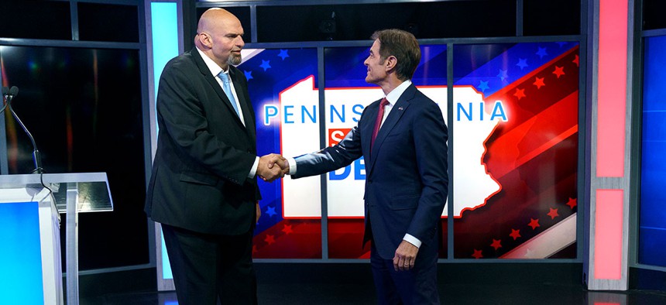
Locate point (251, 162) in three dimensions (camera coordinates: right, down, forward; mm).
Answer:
(-322, 38, 2174)

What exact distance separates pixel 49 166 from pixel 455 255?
127 inches

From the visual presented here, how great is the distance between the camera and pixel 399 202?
2074 mm

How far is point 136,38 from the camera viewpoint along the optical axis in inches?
168

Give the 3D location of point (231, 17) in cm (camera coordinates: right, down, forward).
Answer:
(-42, -56, 230)

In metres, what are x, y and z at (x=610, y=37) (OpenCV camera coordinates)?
(1.96, -0.81, 3.90)

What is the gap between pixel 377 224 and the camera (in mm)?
2141

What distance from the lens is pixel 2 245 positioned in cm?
185

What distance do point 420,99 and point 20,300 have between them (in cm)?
158

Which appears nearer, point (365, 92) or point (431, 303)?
point (431, 303)

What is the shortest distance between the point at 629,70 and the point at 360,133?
2575 mm

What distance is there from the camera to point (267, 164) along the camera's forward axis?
2365 mm

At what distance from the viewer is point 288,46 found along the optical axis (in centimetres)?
430

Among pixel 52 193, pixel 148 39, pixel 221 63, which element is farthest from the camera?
pixel 148 39

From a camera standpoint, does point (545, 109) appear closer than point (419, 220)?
No

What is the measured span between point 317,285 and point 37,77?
8.64 feet

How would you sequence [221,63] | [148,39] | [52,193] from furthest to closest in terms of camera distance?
[148,39] → [221,63] → [52,193]

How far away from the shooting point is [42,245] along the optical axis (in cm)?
185

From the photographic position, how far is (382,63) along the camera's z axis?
2148 millimetres

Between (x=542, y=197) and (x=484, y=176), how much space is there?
0.49 metres

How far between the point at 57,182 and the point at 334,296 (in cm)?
270

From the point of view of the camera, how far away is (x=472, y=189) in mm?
4391

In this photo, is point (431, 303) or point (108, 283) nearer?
point (431, 303)
